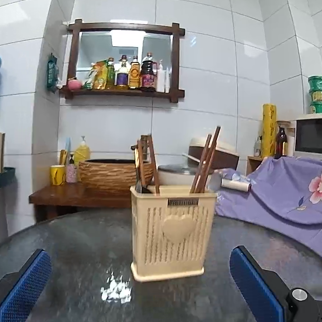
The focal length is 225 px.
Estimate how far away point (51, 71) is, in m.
1.001
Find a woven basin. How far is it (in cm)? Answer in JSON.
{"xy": [112, 175], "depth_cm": 97.4}
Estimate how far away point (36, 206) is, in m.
1.005
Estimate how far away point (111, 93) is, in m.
1.277
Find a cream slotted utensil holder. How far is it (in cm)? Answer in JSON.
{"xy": [173, 231], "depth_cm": 36.0}
